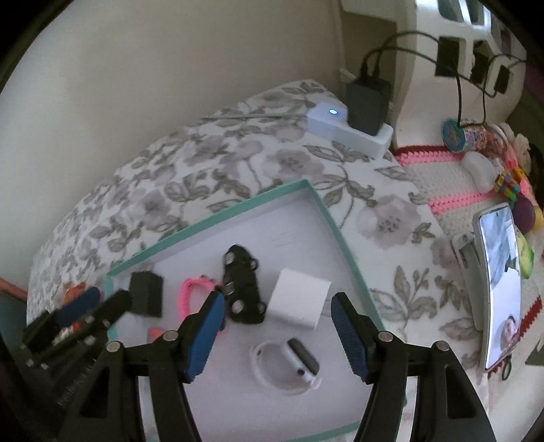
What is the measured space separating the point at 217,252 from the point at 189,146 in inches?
8.75

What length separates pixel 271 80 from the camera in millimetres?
361

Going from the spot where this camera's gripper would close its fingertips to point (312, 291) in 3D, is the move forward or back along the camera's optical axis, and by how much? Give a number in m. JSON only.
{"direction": "forward", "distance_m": 0.029}

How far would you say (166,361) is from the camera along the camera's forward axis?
0.056 m

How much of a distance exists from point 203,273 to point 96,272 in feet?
0.791

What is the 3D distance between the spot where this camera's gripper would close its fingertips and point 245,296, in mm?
47

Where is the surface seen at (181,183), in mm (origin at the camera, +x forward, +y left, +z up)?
(270, 134, 80)

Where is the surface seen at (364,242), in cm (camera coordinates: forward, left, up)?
(19.3, -8.8, -0.3)

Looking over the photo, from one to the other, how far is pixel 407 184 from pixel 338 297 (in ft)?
0.624

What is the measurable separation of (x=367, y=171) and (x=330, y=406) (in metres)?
0.253

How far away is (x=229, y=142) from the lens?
29.6 cm

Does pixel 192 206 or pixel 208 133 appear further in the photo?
pixel 208 133

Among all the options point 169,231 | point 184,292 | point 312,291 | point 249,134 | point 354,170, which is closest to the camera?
point 312,291

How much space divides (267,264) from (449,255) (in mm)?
197

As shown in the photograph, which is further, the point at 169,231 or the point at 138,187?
the point at 138,187

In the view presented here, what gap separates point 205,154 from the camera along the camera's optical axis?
29.8cm

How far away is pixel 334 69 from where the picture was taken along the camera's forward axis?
14.05 inches

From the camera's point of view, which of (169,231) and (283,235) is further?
(169,231)

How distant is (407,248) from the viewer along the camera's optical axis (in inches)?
7.10

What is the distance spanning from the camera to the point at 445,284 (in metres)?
0.156

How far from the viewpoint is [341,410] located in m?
0.133

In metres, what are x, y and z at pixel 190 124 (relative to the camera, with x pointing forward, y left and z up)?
(0.359, 0.177, 0.239)

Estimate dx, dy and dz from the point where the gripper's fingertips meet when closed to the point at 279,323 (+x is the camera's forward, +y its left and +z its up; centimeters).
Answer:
(4.9, -0.2, -3.9)

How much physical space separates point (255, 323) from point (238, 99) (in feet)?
1.443

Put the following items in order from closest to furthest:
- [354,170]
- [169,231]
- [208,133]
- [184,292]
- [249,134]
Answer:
[184,292] → [354,170] → [169,231] → [249,134] → [208,133]

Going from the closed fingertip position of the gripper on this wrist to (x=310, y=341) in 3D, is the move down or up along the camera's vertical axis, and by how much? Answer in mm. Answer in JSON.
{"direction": "down", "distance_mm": 52}

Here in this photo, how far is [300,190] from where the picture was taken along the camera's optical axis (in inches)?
8.33
